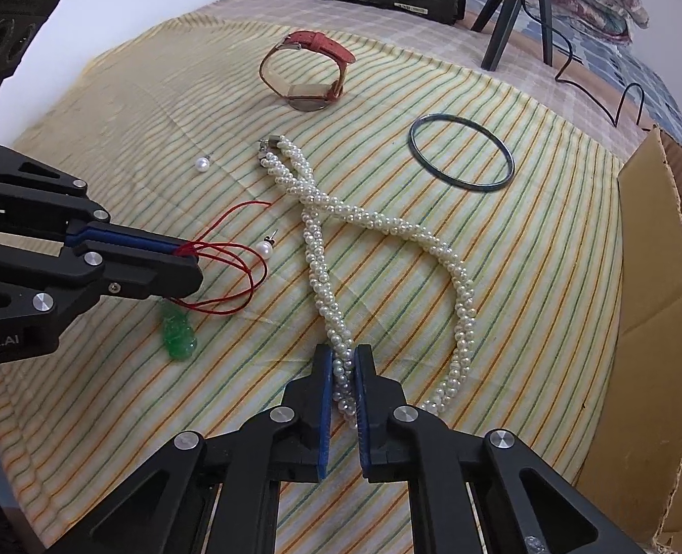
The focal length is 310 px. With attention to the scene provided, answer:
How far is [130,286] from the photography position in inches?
3.63

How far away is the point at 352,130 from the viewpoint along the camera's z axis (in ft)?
0.579

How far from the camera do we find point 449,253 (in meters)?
0.136

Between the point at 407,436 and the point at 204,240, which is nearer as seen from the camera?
the point at 407,436

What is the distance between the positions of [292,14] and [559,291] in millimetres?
416

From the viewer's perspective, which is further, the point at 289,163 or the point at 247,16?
the point at 247,16

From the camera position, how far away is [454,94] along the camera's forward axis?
0.649ft

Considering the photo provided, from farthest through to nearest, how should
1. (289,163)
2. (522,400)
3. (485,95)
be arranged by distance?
1. (485,95)
2. (289,163)
3. (522,400)

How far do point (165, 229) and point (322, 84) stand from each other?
0.148m

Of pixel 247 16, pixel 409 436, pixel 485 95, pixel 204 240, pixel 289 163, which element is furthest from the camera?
pixel 247 16

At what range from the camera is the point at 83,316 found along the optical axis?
12.8 centimetres

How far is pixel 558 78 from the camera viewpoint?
24.0 centimetres

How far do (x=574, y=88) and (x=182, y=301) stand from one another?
429 mm

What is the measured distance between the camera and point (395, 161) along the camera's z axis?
165mm

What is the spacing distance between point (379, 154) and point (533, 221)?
9.5 cm

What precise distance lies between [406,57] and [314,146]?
0.153 metres

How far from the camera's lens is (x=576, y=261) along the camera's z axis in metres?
0.136

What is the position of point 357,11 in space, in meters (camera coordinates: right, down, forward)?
(0.021, -0.343, 0.295)

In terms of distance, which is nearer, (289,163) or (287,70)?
(289,163)

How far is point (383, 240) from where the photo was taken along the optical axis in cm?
14.3

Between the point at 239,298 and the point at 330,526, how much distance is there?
0.104 metres

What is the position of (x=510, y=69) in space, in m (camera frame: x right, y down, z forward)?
(0.178, -0.217, 0.237)

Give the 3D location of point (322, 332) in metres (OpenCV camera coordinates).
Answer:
(-0.008, 0.022, 0.126)
